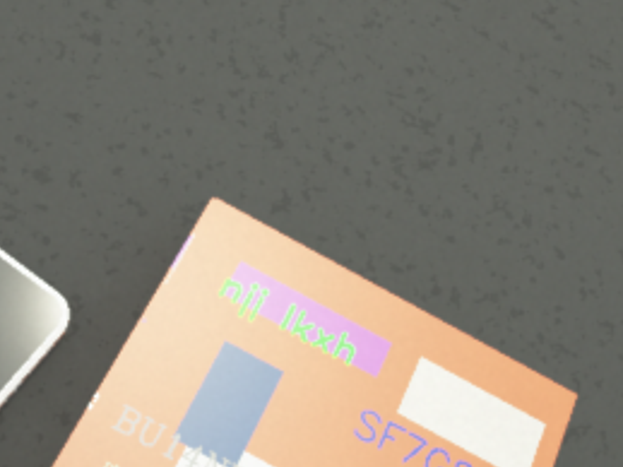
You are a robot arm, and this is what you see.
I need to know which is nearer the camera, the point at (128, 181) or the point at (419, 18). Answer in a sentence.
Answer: Looking at the point at (128, 181) and the point at (419, 18), the camera sits closer to the point at (128, 181).
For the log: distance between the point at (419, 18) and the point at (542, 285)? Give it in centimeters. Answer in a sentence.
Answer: The distance of the point at (419, 18) from the point at (542, 285) is about 12.5 centimeters.
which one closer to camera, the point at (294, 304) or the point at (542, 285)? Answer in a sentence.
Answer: Comparing how far the point at (294, 304) and the point at (542, 285) are from the camera, the nearer is the point at (294, 304).
